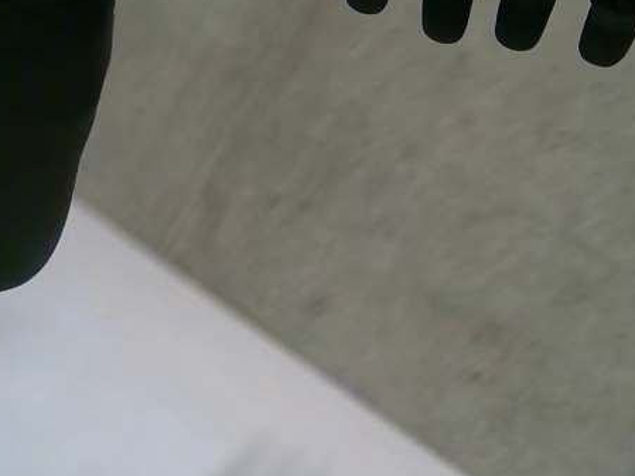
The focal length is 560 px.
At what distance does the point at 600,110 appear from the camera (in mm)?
574

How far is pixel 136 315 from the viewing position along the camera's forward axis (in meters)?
0.579

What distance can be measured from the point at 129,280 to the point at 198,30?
0.316 m

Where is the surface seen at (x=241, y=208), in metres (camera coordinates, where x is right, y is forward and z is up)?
(-0.094, 0.700, 0.037)

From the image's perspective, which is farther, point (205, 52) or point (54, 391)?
point (205, 52)

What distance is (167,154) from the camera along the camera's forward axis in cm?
72.2

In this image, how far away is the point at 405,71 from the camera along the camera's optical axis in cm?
62.8

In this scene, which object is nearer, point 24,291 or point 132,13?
point 24,291

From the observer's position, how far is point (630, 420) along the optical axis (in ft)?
1.952

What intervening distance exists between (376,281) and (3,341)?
384mm

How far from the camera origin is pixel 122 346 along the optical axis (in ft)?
1.693

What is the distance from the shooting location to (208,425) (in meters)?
0.480

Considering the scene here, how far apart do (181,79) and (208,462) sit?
46.8 cm

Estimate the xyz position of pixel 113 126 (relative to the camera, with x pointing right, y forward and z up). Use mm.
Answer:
(-266, 740, 146)

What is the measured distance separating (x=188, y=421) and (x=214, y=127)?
0.371 meters

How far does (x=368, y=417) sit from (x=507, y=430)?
16.1cm

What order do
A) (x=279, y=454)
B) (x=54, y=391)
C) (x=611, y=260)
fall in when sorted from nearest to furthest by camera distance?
(x=54, y=391) → (x=279, y=454) → (x=611, y=260)

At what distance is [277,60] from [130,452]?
461 millimetres

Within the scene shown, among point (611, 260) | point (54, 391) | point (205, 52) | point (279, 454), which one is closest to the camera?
point (54, 391)

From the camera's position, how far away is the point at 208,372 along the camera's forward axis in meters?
0.555

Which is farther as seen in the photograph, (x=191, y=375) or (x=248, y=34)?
(x=248, y=34)

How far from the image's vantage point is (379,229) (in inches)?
25.73

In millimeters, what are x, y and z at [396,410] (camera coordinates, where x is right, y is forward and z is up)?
(96, 669, -208)
